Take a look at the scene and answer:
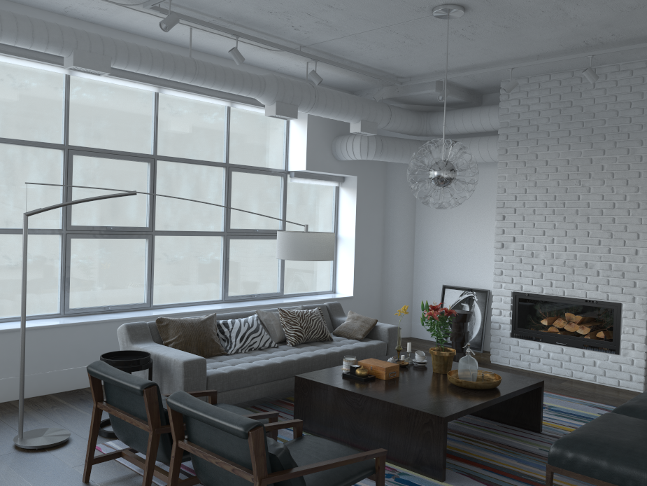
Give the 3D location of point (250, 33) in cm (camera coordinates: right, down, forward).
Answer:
(-66, -189, 561)

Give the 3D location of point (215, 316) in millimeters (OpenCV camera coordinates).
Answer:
(-944, 637, 5437)

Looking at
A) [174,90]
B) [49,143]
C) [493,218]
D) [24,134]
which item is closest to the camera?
[49,143]

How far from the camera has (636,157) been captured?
5967 mm

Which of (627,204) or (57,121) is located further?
(57,121)

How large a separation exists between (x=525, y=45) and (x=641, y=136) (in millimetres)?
1492

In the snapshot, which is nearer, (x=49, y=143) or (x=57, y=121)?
(x=49, y=143)

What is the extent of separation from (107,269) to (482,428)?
61.9ft

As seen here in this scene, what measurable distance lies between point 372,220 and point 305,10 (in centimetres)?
385

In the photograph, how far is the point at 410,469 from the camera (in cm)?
388

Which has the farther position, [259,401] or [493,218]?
[493,218]

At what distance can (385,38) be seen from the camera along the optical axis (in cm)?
560

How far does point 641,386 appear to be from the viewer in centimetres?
594

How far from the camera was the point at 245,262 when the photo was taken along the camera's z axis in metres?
27.4

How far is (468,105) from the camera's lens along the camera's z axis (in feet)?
25.6

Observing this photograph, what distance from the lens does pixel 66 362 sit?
5.46m

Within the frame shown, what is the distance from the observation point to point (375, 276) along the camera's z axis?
8.47m

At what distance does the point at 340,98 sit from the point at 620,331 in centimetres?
374

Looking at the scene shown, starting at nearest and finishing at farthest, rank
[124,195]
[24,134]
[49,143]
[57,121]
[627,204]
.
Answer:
1. [124,195]
2. [49,143]
3. [627,204]
4. [24,134]
5. [57,121]

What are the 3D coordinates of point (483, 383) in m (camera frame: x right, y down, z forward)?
(1.11, 0.97, 4.29)

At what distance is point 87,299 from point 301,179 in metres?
14.5

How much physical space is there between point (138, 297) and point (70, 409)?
18157 millimetres

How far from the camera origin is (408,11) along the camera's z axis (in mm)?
4856
